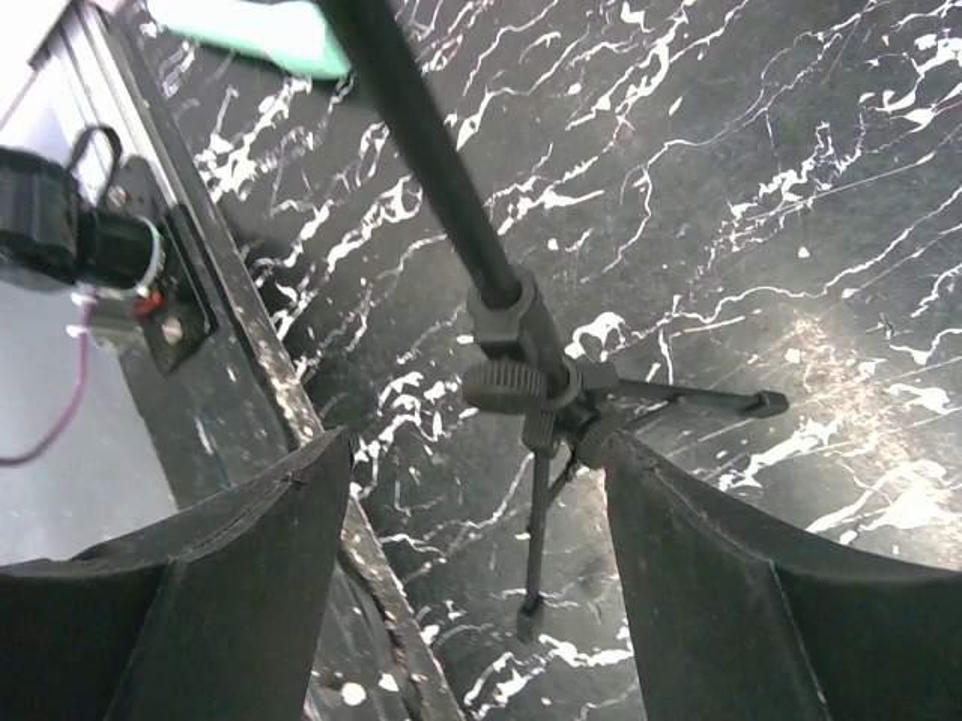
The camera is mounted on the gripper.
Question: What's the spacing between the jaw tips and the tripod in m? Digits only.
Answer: 0.059

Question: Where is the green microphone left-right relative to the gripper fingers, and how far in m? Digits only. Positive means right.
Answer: -0.130

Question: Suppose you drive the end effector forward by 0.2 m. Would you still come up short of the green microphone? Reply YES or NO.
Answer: YES

